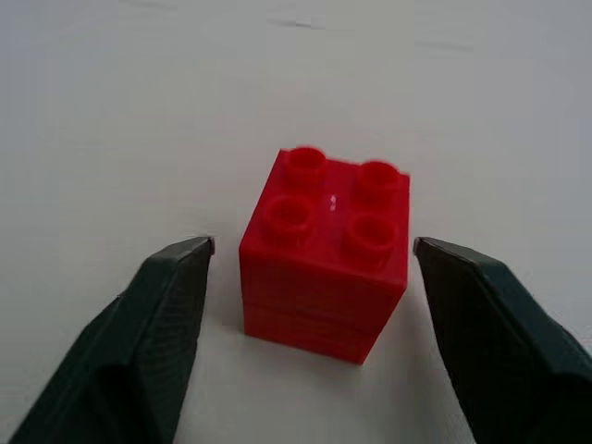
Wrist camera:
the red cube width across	3 centimeters
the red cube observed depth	8 centimeters
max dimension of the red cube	5 centimeters
